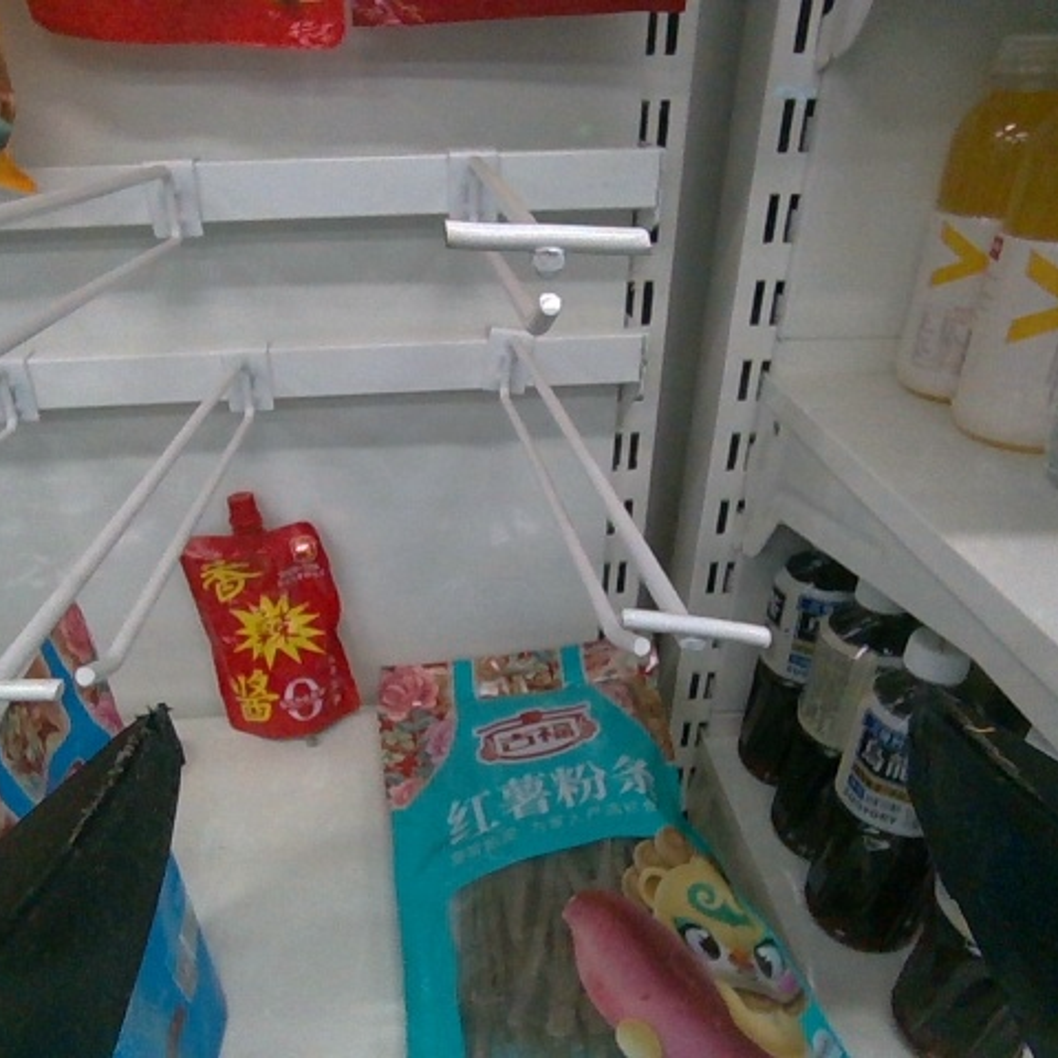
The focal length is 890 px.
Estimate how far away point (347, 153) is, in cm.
45.0
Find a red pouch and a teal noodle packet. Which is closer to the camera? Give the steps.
Red pouch: pixel (258, 583), depth ≈ 57.6 cm
Teal noodle packet: pixel (574, 924), depth ≈ 43.4 cm
Depths: 43.4 < 57.6
Closer to the camera: teal noodle packet
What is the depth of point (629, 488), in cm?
59.8
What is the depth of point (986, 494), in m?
0.41
